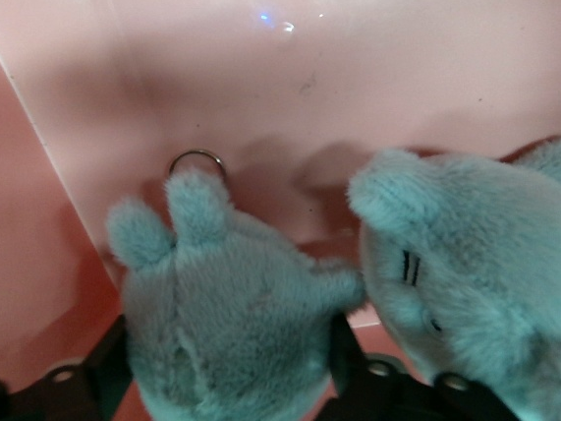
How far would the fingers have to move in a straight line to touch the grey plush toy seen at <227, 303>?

roughly 4.9cm

